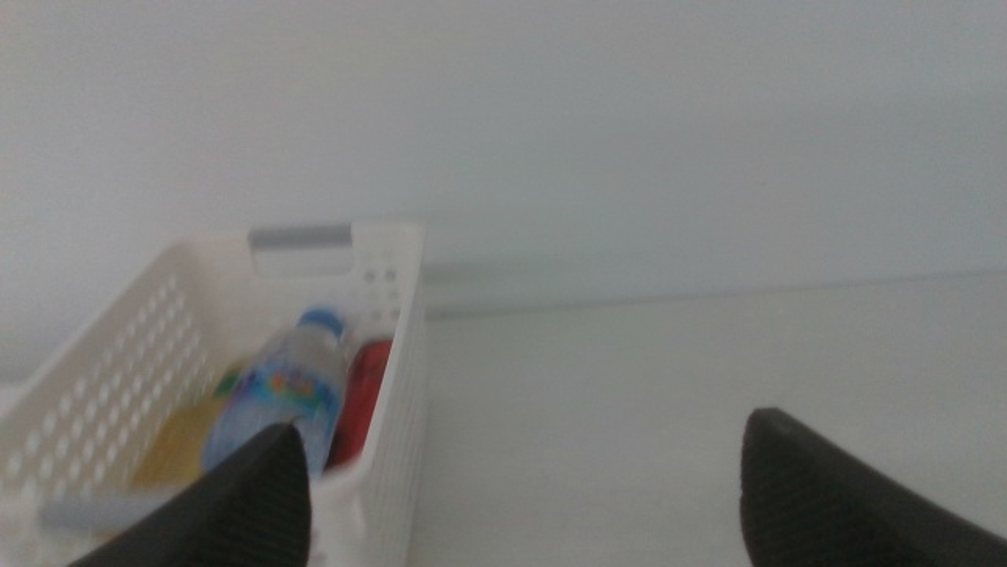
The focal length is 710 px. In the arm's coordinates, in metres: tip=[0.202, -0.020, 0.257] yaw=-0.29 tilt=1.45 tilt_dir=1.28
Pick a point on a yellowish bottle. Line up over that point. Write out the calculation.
Yellowish bottle: pixel (188, 444)
Where the gripper would land: below the picture
Offset right in the picture ≈ -0.210 m
Offset up in the picture ≈ 0.261 m
Picture right, in the arm's axes = (cos(yaw), sin(yaw)) = (cos(-0.29), sin(-0.29)) = (0.958, -0.286)
Picture up, in the arm's axes = (-sin(yaw), cos(yaw)) = (0.286, 0.958)
Move = offset right × picture right + offset up × picture up = -0.210 × (0.958, -0.286) + 0.261 × (0.286, 0.958) = (-0.127, 0.310) m
Goal = tip + move = (0.202, -0.020) + (-0.127, 0.310) = (0.075, 0.290) m
Distance to move = √((-0.127)² + 0.310²) = 0.335 m
Already lined up (within 0.02 m)? 0.335 ≥ 0.02, so no
